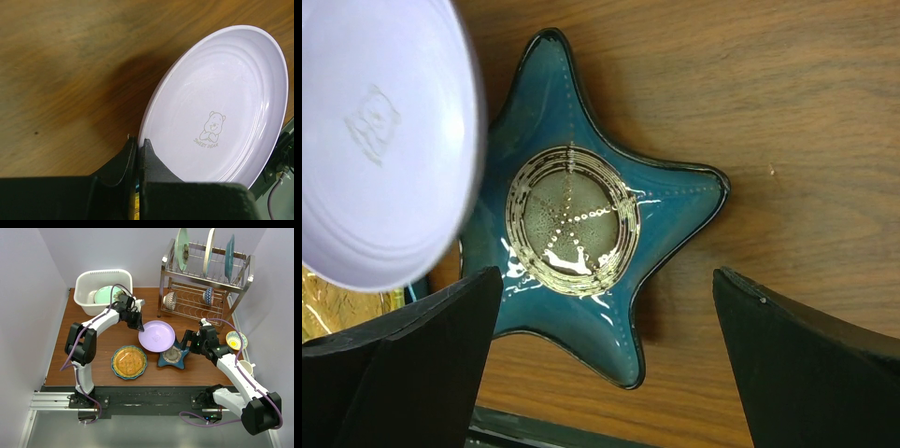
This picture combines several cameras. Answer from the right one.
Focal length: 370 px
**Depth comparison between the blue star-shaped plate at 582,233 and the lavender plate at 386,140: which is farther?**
the blue star-shaped plate

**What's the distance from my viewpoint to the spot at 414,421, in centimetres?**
8.4 cm

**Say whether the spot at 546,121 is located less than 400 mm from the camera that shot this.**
yes

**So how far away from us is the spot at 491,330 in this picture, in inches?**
5.4 in

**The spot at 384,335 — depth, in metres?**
0.079 m

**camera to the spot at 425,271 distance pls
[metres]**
0.191 m

